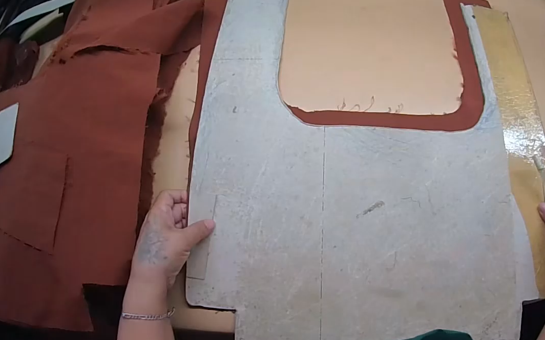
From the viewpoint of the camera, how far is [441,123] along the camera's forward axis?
0.355m

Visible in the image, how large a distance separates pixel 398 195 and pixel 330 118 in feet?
0.402

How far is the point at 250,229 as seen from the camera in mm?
347

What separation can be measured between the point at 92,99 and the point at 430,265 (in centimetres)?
42.3

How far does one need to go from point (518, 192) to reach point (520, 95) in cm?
14.9

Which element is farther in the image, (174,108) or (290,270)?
(174,108)

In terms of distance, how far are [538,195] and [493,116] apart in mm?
123

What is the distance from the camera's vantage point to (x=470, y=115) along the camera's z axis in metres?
0.350

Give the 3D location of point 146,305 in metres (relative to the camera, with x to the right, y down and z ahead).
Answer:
(-0.124, 0.124, 0.261)

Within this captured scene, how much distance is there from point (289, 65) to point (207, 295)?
30.3 centimetres

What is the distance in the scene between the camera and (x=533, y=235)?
11.21 inches

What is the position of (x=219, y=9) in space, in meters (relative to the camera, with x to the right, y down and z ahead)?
(-0.091, -0.249, 0.442)

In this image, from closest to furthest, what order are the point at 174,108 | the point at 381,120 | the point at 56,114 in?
the point at 56,114 < the point at 381,120 < the point at 174,108

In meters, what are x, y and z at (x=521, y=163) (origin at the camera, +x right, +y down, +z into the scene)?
(0.319, -0.014, 0.316)

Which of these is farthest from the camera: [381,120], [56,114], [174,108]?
[174,108]

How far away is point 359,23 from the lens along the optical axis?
1.350 ft

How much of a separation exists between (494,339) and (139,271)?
401 mm

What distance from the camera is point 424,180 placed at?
1.104 feet

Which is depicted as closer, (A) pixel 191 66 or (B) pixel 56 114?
(B) pixel 56 114

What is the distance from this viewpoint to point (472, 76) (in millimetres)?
365

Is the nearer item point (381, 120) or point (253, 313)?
point (253, 313)

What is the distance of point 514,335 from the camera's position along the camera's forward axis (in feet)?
0.850

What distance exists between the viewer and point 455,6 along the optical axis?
1.326 feet
